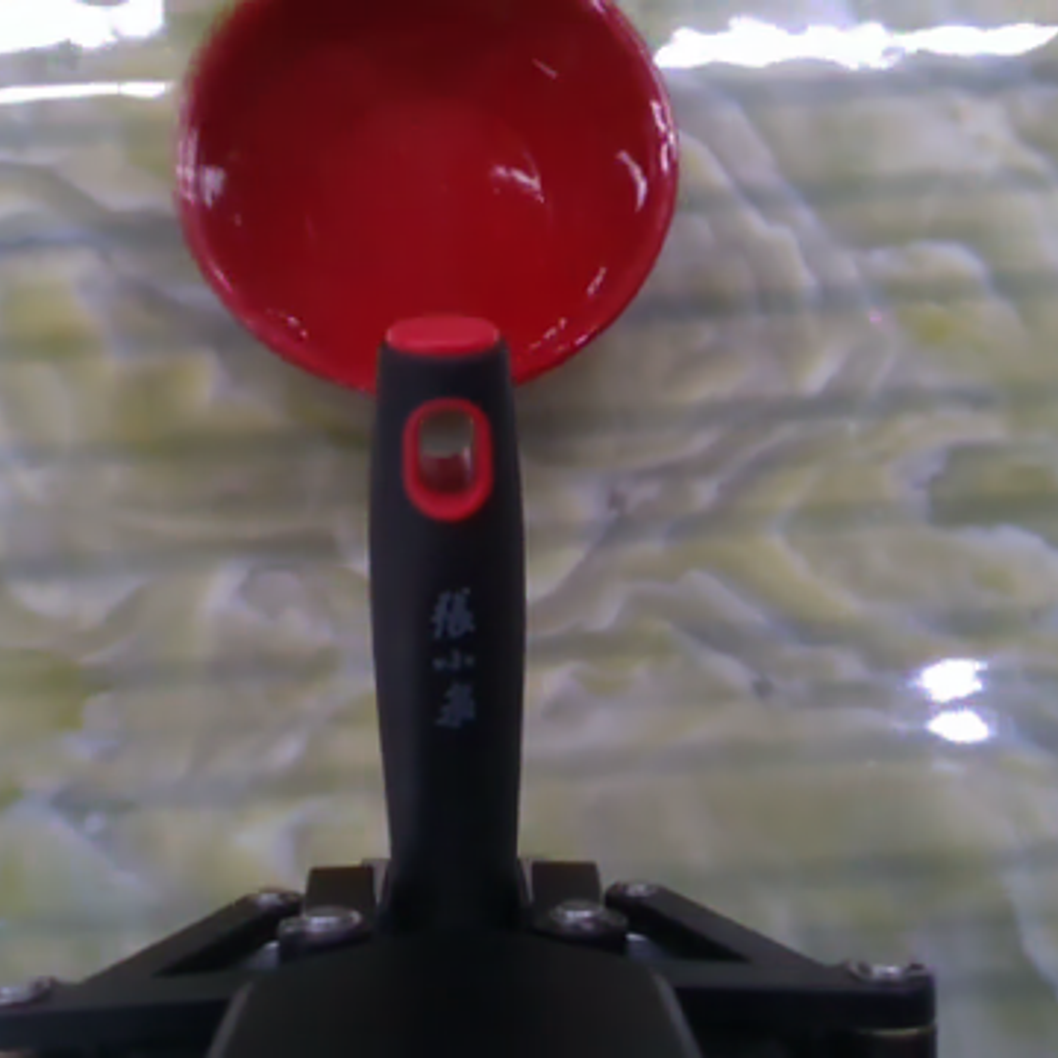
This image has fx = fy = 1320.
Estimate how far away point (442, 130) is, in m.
0.476
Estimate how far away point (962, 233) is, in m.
0.484
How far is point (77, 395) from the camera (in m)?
0.468
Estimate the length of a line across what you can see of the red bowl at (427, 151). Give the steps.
True span ≈ 16.0 cm
Edge pixels: (177, 195), (674, 195)
Span in pixels = 674 - 177 = 497 px
